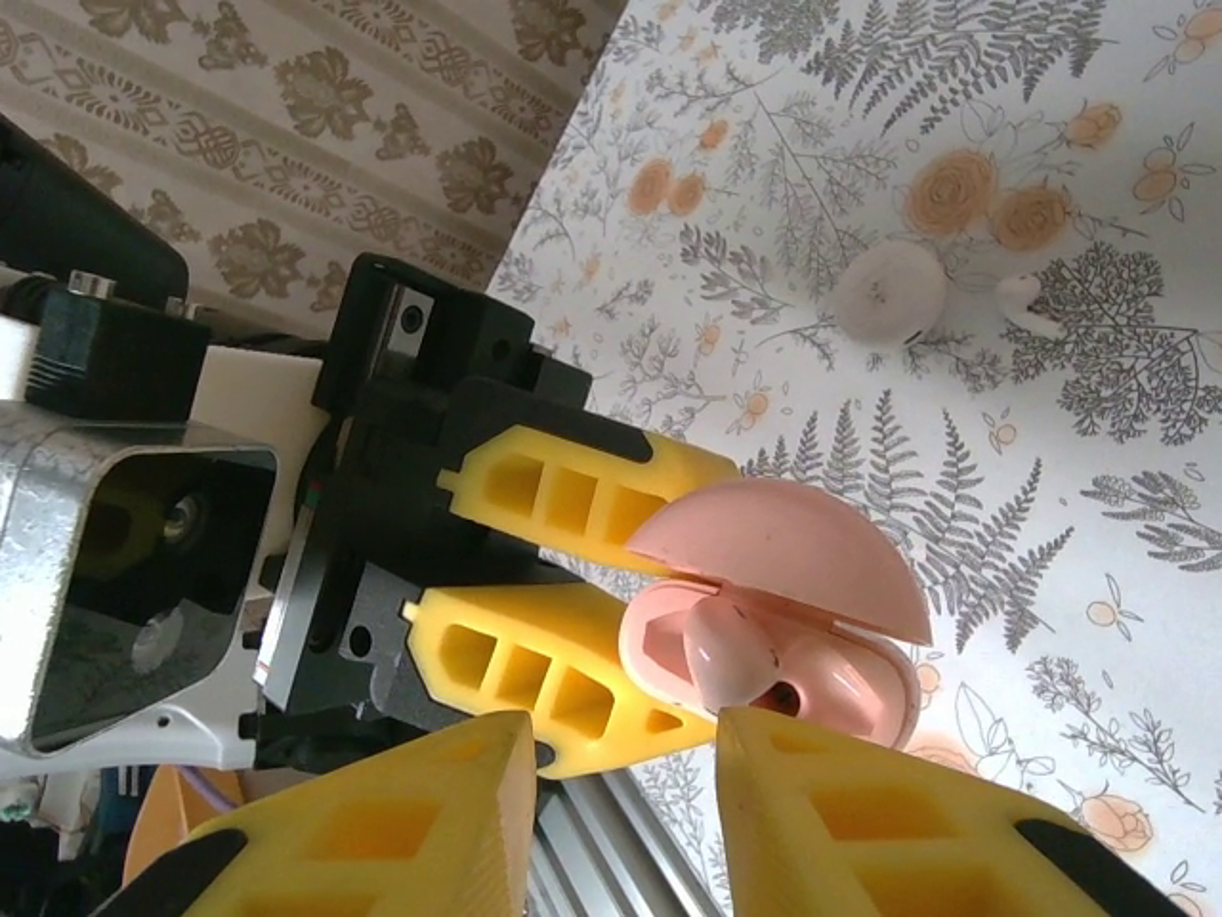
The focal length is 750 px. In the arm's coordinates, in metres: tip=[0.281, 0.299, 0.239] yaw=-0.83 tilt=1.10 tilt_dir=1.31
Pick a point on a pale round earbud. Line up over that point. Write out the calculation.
Pale round earbud: at (732, 660)
Where the gripper would land: (1134, 751)
Error right in the image ≈ 0.000 m
Error up in the image ≈ 0.012 m
Image right, in the arm's axes = (cos(yaw), sin(yaw)) = (cos(-0.83), sin(-0.83)) = (0.675, -0.738)
Image up, in the arm's axes = (-sin(yaw), cos(yaw)) = (0.738, 0.675)
Move = error right × image right + error up × image up = 0.000 × (0.675, -0.738) + 0.012 × (0.738, 0.675) = (0.009, 0.008) m
Target = tip + move = (0.281, 0.299) + (0.009, 0.008) = (0.290, 0.307) m
Length of the move = √(0.009² + 0.008²) = 0.012 m
Lined up to begin with (within 0.02 m)? 0.012 < 0.02, so yes
